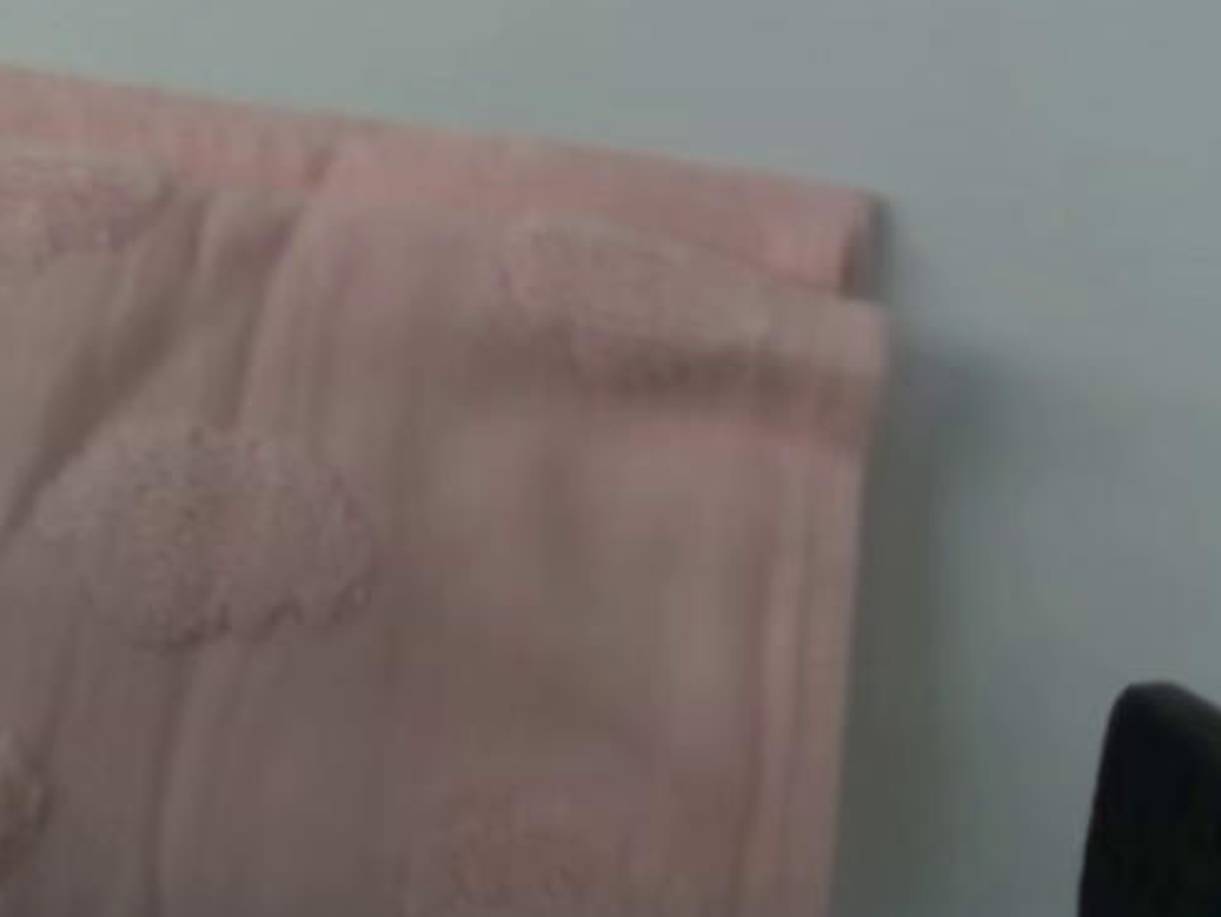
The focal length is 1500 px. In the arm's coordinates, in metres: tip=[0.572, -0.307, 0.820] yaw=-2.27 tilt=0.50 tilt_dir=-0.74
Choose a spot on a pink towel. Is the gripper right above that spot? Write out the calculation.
Pink towel: pixel (327, 514)
Where the gripper would land: (468, 649)
Gap right in the picture ≈ -0.019 m
Gap up in the picture ≈ 0.018 m
Picture right, in the arm's axes = (cos(yaw), sin(yaw)) = (cos(-2.27), sin(-2.27)) = (-0.644, -0.765)
Picture up, in the arm's axes = (-sin(yaw), cos(yaw)) = (0.765, -0.644)
Move = gap right × picture right + gap up × picture up = -0.019 × (-0.644, -0.765) + 0.018 × (0.765, -0.644) = (0.026, 0.003) m
Goal = tip + move = (0.572, -0.307) + (0.026, 0.003) = (0.598, -0.304) m
Distance to move = √(0.026² + 0.003²) = 0.026 m
Lined up (within 0.02 m)? 0.026 ≥ 0.02, so no
